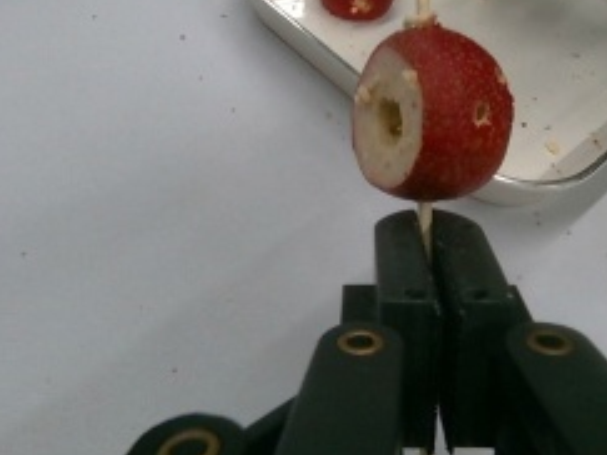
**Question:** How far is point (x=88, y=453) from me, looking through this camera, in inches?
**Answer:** It's 4.7 inches away.

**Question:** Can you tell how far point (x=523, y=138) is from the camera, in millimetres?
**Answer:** Roughly 172 millimetres.

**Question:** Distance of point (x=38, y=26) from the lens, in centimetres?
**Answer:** It's about 19.6 centimetres away.

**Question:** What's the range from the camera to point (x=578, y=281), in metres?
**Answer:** Maybe 0.146 metres.

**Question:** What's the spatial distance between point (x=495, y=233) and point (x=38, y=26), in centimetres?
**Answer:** My estimate is 16.8 centimetres.

